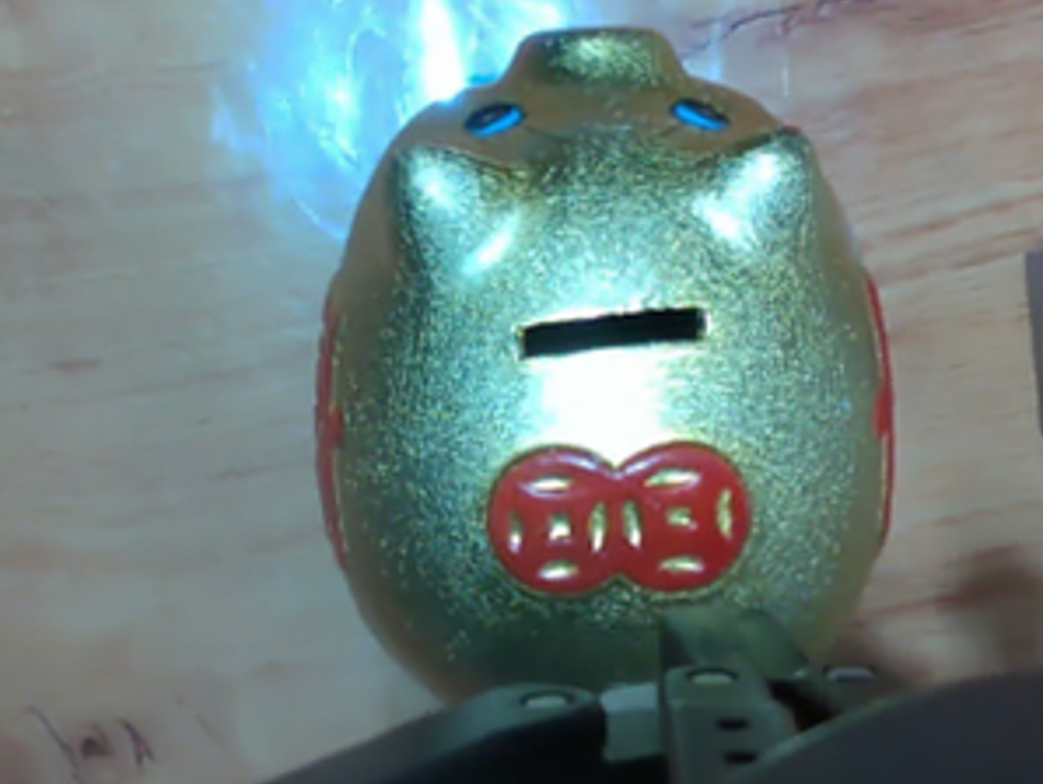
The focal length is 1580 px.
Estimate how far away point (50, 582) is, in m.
0.430
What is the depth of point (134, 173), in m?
0.431
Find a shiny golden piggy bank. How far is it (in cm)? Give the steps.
Position in the image: (607, 383)
Edge pixels: (319, 376), (882, 338)
Span in pixels = sqrt((882 - 319)**2 + (376 - 338)**2) = 564 px
Actual span ~ 12.0 cm
Depth = focal length * actual span / span in pixels = 1580 * 12.0 / 564 = 33.6 cm
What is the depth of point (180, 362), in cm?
43.0
